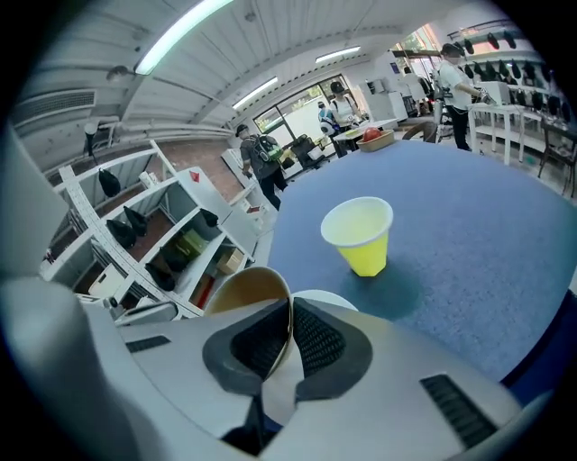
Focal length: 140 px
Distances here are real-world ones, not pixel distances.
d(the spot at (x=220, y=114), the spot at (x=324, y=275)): 4706 millimeters
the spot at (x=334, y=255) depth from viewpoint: 220 millimeters
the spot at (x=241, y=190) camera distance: 3616 millimeters
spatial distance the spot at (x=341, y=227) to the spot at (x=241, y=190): 3930 millimeters
